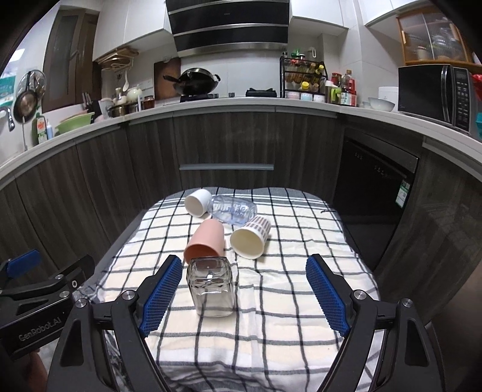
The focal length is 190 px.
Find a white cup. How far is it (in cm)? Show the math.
Location: (196, 203)
Edge pixels: (192, 215), (201, 189)
Size in pixels = sqrt((201 - 192)^2 + (215 - 189)^2) = 28 px
True size: about 8.0 cm
Distance = focal length * true size / size in pixels = 190 * 8.0 / 28 = 54.3 cm
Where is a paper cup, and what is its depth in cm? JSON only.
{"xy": [248, 240], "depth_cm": 37.1}
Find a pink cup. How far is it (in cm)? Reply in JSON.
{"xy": [206, 242], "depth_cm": 32.6}
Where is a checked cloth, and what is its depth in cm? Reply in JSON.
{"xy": [278, 343], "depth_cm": 22.0}
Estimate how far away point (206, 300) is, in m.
0.24
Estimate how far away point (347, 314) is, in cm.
6.2
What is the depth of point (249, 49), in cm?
110.1
